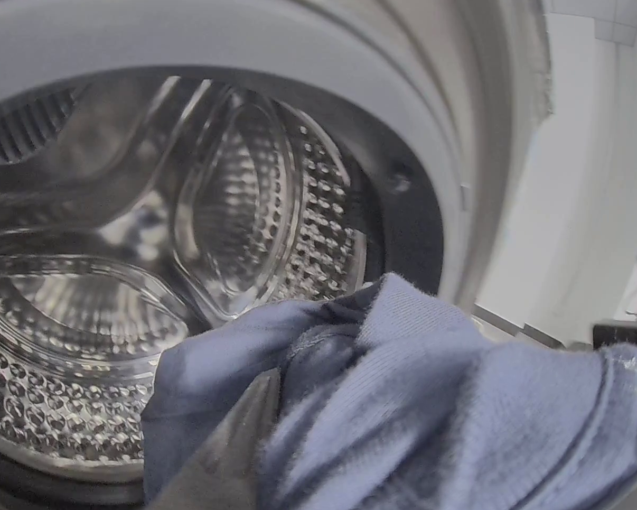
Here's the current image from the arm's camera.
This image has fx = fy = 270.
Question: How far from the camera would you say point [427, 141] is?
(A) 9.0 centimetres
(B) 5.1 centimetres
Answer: (A) 9.0 centimetres

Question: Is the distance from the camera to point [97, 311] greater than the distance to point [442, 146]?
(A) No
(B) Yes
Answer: (B) Yes

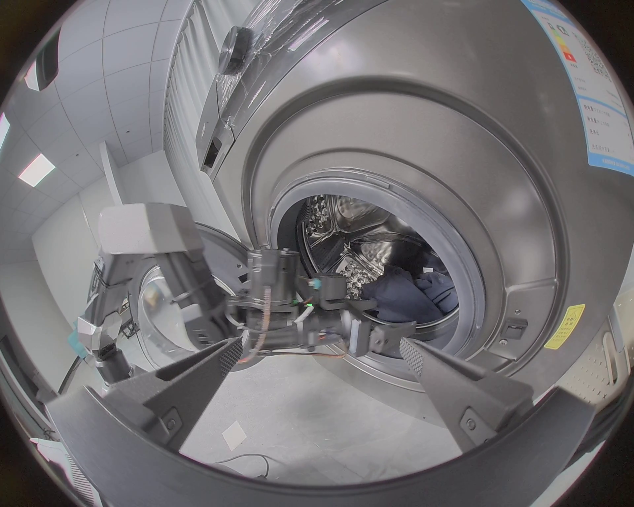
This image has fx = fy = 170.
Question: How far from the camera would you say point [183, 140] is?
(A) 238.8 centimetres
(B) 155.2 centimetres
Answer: (B) 155.2 centimetres

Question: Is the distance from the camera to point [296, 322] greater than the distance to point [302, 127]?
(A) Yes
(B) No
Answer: (A) Yes

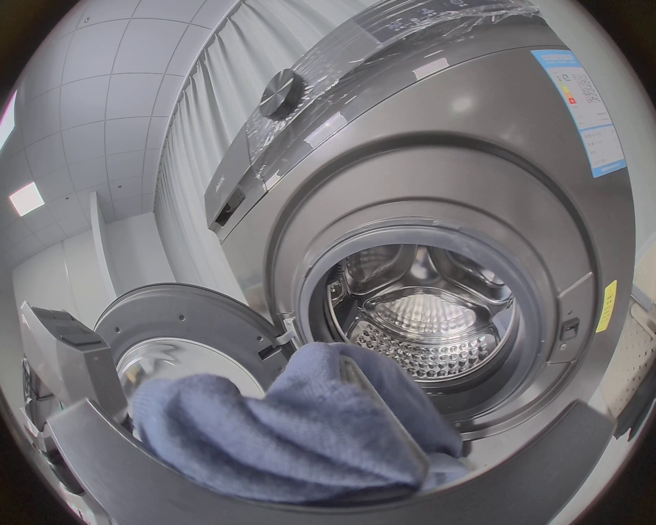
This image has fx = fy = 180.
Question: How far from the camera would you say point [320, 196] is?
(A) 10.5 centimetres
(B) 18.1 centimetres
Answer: (B) 18.1 centimetres

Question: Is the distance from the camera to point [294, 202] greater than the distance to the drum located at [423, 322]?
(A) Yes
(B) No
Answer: (B) No

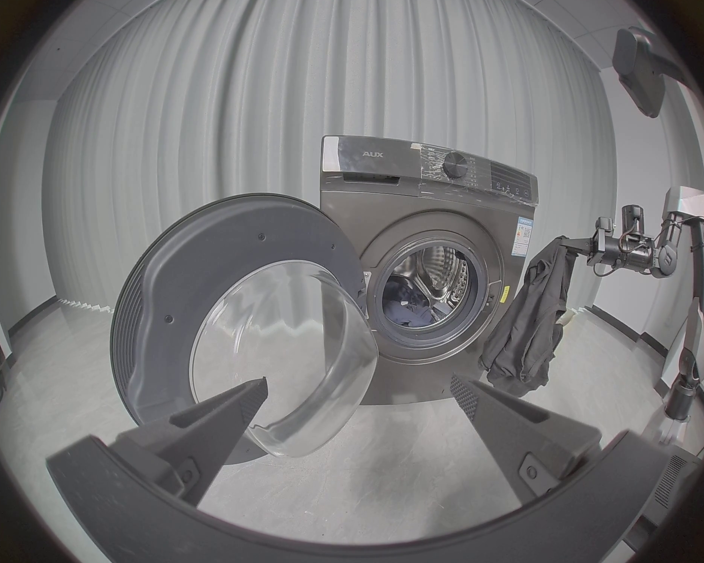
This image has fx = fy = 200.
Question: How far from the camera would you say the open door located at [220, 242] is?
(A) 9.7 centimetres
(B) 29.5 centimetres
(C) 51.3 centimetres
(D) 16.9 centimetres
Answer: (D) 16.9 centimetres

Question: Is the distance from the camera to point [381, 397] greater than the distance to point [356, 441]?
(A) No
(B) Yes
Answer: (B) Yes

